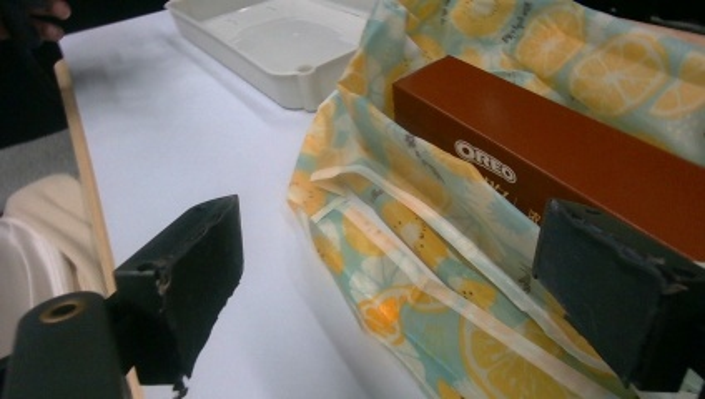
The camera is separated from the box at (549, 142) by 6.8 in.
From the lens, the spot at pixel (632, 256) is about 2.6 in away.
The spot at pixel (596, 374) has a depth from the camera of 5.0 in.
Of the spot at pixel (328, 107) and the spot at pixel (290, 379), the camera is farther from the spot at pixel (328, 107).
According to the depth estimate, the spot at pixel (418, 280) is 6.7 in from the camera.
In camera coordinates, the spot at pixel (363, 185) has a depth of 8.4 in.
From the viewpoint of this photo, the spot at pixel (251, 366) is 6.7 in away.
